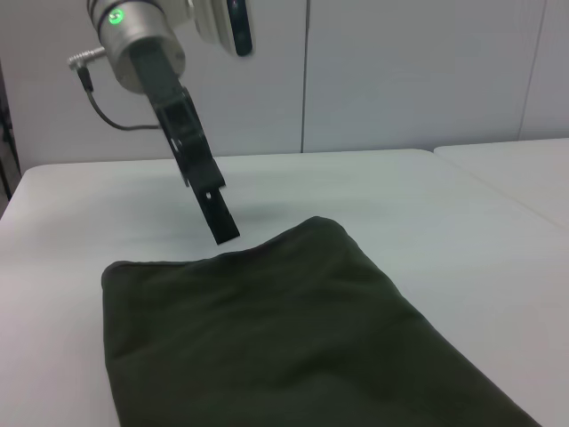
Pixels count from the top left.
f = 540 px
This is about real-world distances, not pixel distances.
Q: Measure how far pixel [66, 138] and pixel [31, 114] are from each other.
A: 52 mm
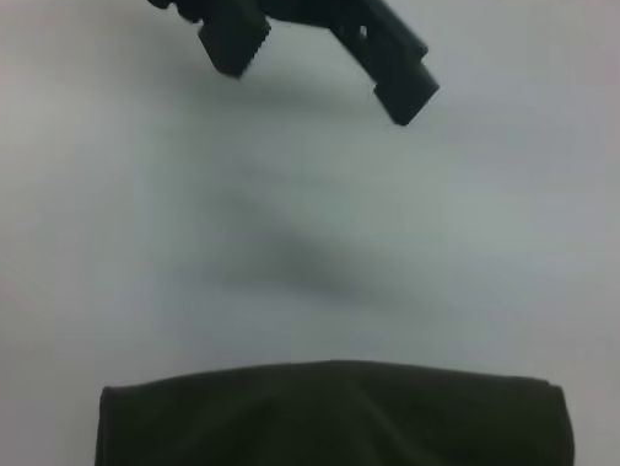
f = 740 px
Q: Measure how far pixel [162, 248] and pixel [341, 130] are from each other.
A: 173 mm
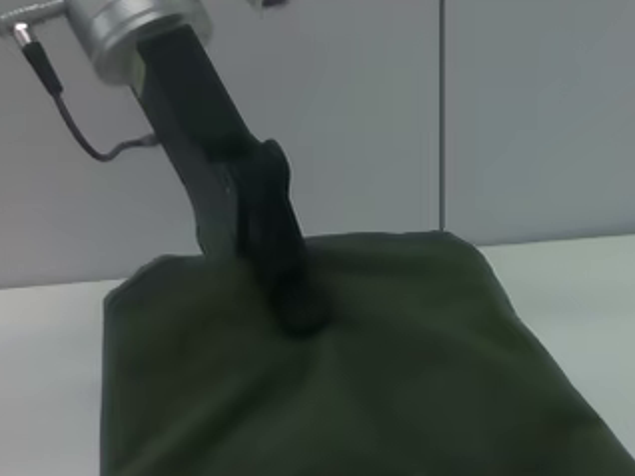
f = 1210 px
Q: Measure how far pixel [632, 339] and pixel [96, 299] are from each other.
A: 337 mm
